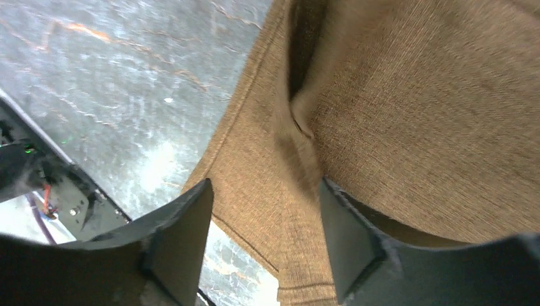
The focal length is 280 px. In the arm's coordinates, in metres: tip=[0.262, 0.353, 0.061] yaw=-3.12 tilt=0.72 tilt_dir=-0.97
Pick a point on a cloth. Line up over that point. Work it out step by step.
Cloth: at (385, 101)
Spot straight below the gripper: (294, 161)
Offset right in the image ≈ 0.053 m
Offset up in the image ≈ 0.043 m
Image right, in the arm's axes = (cos(yaw), sin(yaw)) = (cos(-3.12), sin(-3.12)) = (-1.000, -0.022)
Image up, in the arm's axes = (-sin(yaw), cos(yaw)) = (0.022, -1.000)
Move = offset right × image right + offset up × image up = 0.053 × (-1.000, -0.022) + 0.043 × (0.022, -1.000) = (-0.052, -0.044) m
New position = tip + move = (0.262, 0.353) + (-0.052, -0.044) = (0.210, 0.309) m
Length of the move = √((-0.052)² + (-0.044)²) = 0.068 m
Lined up to begin with (within 0.02 m)? 0.068 ≥ 0.02, so no
